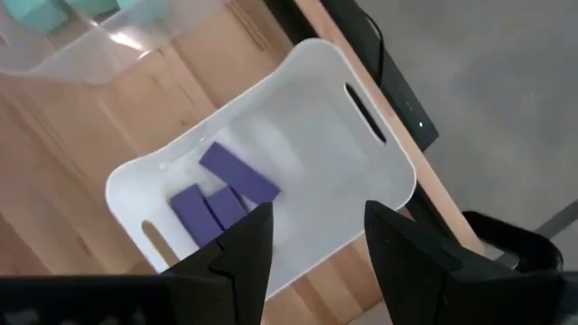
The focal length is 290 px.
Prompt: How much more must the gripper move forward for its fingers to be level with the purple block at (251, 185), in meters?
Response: 0.148 meters or so.

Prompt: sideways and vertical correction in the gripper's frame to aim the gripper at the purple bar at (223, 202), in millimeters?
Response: It's 76 millimeters left and 73 millimeters down in the gripper's frame.

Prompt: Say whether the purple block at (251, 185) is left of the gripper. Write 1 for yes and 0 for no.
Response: 1

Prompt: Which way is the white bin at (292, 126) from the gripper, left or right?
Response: Should be left.

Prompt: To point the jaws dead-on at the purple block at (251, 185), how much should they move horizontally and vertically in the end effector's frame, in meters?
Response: Shift 0.050 meters left and 0.058 meters down.

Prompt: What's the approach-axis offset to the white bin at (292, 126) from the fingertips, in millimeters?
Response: 179 millimeters or so.

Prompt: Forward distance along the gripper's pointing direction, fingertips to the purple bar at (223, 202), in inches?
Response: About 5.6 inches, forward only.

